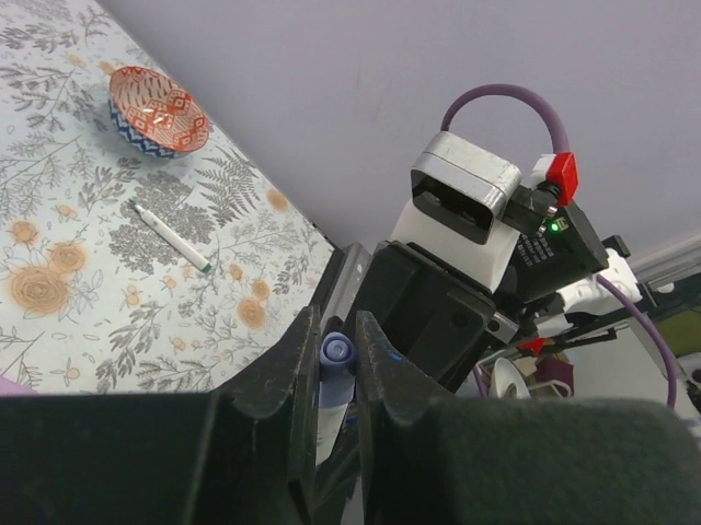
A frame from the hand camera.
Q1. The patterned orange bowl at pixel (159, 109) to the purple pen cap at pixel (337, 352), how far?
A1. Around 20.1 in, point to point.

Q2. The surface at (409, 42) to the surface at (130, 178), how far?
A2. Around 15.3 in, point to point.

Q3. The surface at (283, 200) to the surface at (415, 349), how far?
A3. Around 20.3 in, point to point.

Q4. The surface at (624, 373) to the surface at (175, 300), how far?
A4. Around 107.2 in, point to point.

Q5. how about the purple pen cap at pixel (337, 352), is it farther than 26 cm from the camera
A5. Nope

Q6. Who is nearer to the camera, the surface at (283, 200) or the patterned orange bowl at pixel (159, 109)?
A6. The patterned orange bowl at pixel (159, 109), it seems.

